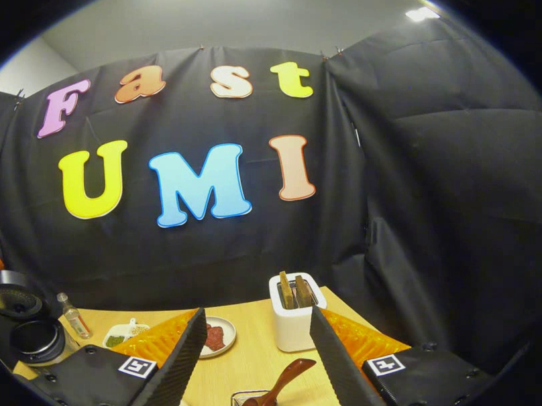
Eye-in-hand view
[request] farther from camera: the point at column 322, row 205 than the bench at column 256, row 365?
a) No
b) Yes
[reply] b
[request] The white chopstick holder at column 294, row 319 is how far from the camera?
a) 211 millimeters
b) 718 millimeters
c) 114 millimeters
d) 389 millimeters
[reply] d
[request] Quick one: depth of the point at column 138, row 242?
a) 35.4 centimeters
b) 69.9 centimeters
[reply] b
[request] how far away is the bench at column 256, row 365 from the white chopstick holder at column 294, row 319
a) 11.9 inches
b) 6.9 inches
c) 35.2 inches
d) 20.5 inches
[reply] b
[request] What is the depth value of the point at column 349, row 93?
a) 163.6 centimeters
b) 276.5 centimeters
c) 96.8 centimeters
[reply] c
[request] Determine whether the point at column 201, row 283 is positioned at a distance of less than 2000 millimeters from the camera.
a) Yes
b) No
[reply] a
